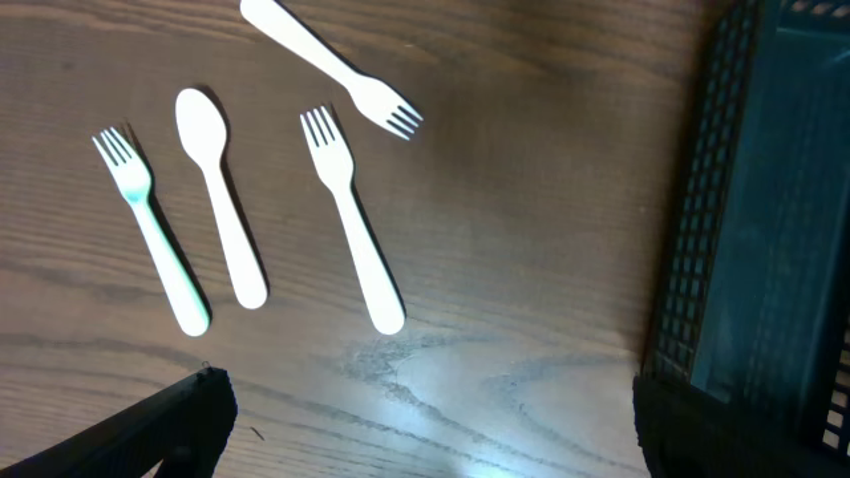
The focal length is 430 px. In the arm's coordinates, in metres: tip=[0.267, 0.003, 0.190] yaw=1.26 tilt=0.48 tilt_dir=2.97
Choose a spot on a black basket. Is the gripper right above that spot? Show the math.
Black basket: at (751, 336)
Where the gripper would land: (448, 295)
Error right in the picture ~ 0.196 m
Error up in the picture ~ -0.023 m
Picture right, in the arm's axes = (cos(yaw), sin(yaw)) = (cos(1.26), sin(1.26)) = (0.306, 0.952)
Picture up, in the arm's axes = (-sin(yaw), cos(yaw)) = (-0.952, 0.306)
Move = error right * picture right + error up * picture up = 0.196 * (0.306, 0.952) + (-0.023) * (-0.952, 0.306) = (0.082, 0.180) m
Goal = tip + move = (0.267, 0.003) + (0.082, 0.180) = (0.349, 0.183) m
Length of the move = sqrt(0.082**2 + 0.180**2) = 0.198 m
Lined up (within 0.02 m)? 0.198 >= 0.02, so no
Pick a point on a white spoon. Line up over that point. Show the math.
White spoon: at (202, 128)
Where the gripper would land: (448, 295)
Error right in the picture ~ -0.178 m
Error up in the picture ~ 0.118 m
Picture right, in the arm's axes = (cos(yaw), sin(yaw)) = (cos(1.26), sin(1.26)) = (0.306, 0.952)
Picture up, in the arm's axes = (-sin(yaw), cos(yaw)) = (-0.952, 0.306)
Move = error right * picture right + error up * picture up = -0.178 * (0.306, 0.952) + 0.118 * (-0.952, 0.306) = (-0.167, -0.133) m
Goal = tip + move = (0.267, 0.003) + (-0.167, -0.133) = (0.100, -0.130) m
Length of the move = sqrt((-0.167)**2 + (-0.133)**2) = 0.213 m
Lined up before the move (within 0.02 m)? 0.213 >= 0.02, so no
